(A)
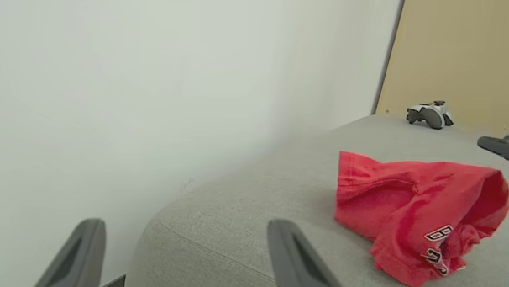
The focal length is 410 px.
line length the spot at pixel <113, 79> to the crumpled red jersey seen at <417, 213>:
54.3 cm
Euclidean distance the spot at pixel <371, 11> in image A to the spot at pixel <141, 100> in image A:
124.0 cm
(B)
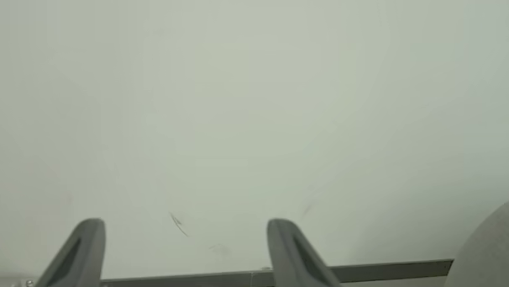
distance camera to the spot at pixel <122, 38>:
68.9 cm
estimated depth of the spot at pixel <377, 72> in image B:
80.0 cm
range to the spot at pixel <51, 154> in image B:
71.5 cm
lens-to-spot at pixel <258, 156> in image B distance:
80.7 cm
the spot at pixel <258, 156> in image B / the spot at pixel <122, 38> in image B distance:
32.7 cm
